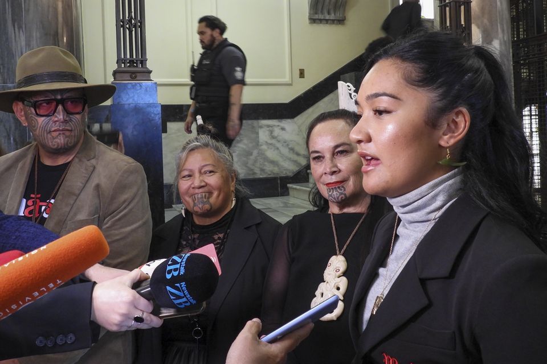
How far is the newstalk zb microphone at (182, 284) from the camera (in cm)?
120.1
